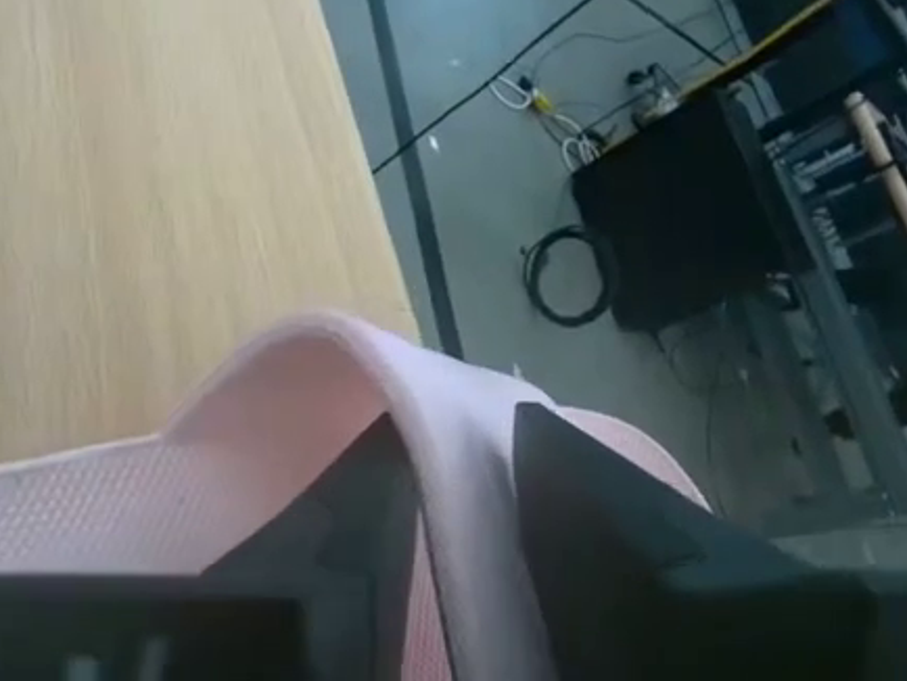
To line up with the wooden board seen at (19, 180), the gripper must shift left.
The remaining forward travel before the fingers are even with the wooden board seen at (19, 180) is 19.8 centimetres.
